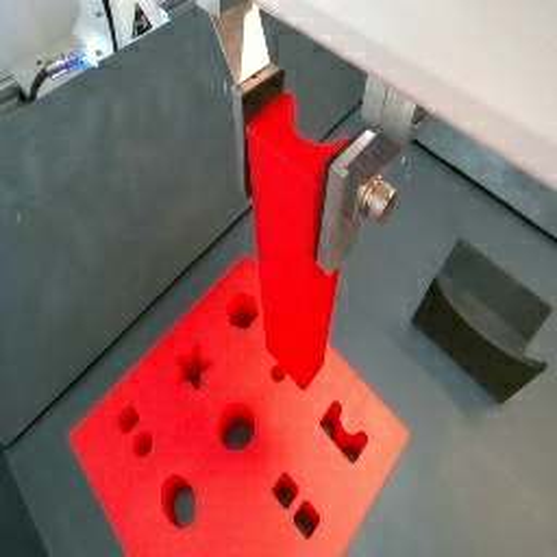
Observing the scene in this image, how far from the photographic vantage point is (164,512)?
0.289 metres

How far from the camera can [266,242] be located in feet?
0.532

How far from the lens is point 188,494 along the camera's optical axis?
0.333 meters

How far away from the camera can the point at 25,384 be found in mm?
333

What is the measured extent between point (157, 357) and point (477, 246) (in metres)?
0.436

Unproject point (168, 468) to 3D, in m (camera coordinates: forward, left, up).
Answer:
(0.300, 0.091, -0.125)

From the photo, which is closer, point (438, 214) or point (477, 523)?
point (477, 523)

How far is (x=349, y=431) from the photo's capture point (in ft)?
1.038

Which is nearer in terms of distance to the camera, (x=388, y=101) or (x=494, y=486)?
(x=388, y=101)

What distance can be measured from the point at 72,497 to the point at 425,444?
1.186 ft

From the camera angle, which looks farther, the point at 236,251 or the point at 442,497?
the point at 236,251

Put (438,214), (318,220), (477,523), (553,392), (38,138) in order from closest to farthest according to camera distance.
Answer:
(318,220)
(38,138)
(477,523)
(553,392)
(438,214)

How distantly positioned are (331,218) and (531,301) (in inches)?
15.92

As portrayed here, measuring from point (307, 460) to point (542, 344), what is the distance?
1.055 ft

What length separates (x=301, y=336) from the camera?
0.627 ft

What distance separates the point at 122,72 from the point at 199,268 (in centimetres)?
20.8

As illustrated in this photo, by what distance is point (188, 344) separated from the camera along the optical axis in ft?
1.155

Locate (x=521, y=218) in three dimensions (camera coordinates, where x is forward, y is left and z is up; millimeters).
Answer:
(499, -369, 69)

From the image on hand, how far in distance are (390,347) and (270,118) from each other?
0.329 meters

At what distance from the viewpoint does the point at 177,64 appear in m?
0.326

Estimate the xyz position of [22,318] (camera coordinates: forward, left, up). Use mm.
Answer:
(304, 224, -26)

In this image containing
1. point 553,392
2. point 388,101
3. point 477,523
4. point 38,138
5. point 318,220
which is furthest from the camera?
point 553,392

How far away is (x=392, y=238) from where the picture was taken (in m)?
0.481
